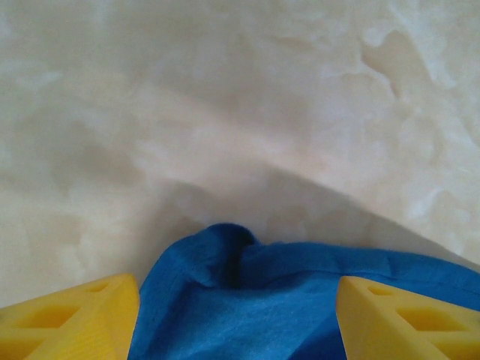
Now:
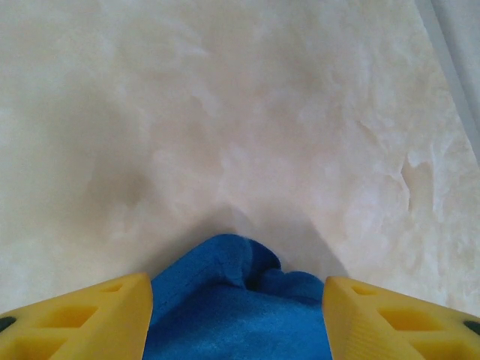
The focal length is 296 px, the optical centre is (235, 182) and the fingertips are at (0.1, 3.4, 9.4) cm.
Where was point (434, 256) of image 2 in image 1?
[461, 131]
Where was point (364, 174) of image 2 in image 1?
[312, 90]
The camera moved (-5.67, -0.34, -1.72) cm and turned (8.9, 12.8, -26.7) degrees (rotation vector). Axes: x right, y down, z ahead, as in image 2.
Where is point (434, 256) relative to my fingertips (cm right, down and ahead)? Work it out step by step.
Same point in image 1: (461, 131)
Lens distortion: small
Corrected for the turn = (461, 131) rotated by (-8.9, -12.8, 26.7) degrees = (363, 260)
Parallax in x = 363 - 434 = -71 px
Pixels from centre = 363 - 235 = 128 px
Depth = (focal length * move right - pixels from centre * move ahead) / parallax = (296 * (-5.67) - 128 * (-1.72)) / (-71) = (-1678.32 - (-220.16)) / (-71) = -1458.16 / (-71) = 20.5 cm
Right of the camera ~ 14.0 cm
Down from the camera ~ 5.2 cm
From the fingertips = (right, down, depth) - fingertips = (14.0, 5.2, 20.5) - (0.1, 3.4, 9.4) = (13.9, 1.8, 11.1) cm
Between the fingers? no
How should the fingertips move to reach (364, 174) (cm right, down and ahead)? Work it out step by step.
Same point in image 1: (312, 90)
Lens distortion: small
Corrected for the turn = (312, 90) rotated by (-8.9, -12.8, 26.7) degrees = (266, 166)
Parallax in x = 266 - 364 = -98 px
Pixels from centre = 266 - 235 = 31 px
Depth = (focal length * move right - pixels from centre * move ahead) / parallax = (296 * (-5.67) - 31 * (-1.72)) / (-98) = (-1678.32 - (-53.32)) / (-98) = -1625 / (-98) = 16.6 cm
Right of the camera = (x - centre x) * depth / focal length = (364 - 235) * 16.6 / 296 = 7.2 cm
Down from the camera = (y - centre y) * depth / focal length = (174 - 182) * 16.6 / 296 = -0.4 cm
From the fingertips = (right, down, depth) - fingertips = (7.2, -0.4, 16.6) - (0.1, 3.4, 9.4) = (7.1, -3.8, 7.2) cm
Between the fingers? no
